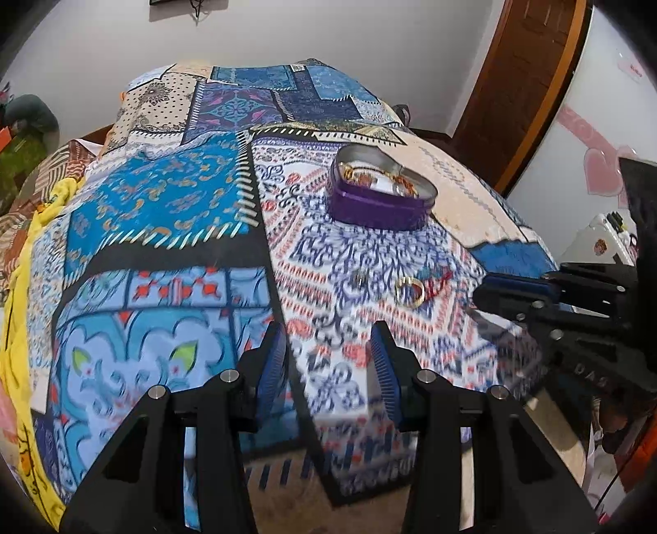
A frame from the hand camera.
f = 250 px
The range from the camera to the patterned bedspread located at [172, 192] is 8 inches.
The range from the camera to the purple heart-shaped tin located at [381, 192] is 7 inches.
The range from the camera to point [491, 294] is 5 inches.
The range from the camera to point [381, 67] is 50 inches.
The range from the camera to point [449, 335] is 6 inches.
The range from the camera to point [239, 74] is 22 inches.
